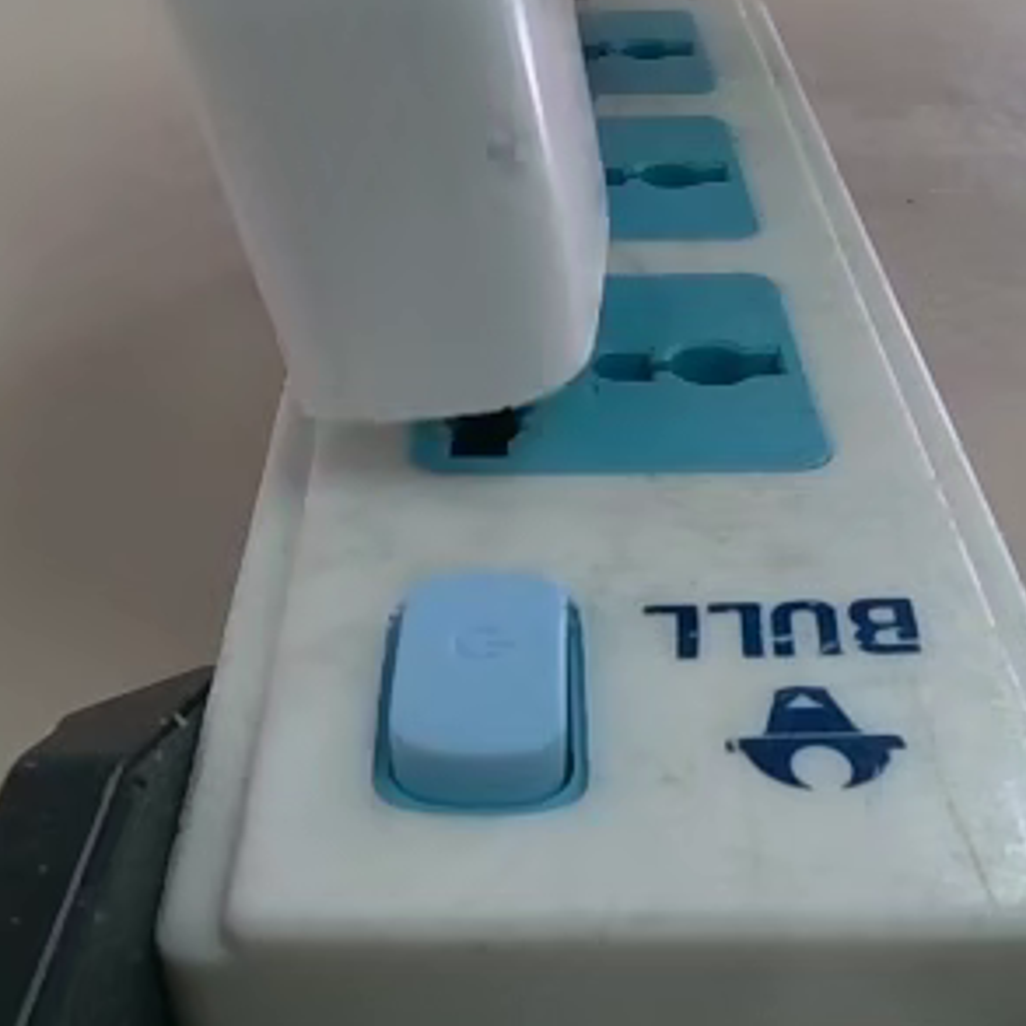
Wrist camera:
Prompt: What would you say the width of the blue switch at pixel (481, 660) is?
Response: 1.2 cm

Prompt: Estimate the distance from the camera to the blue switch at pixel (481, 660).
Response: 8.5 cm

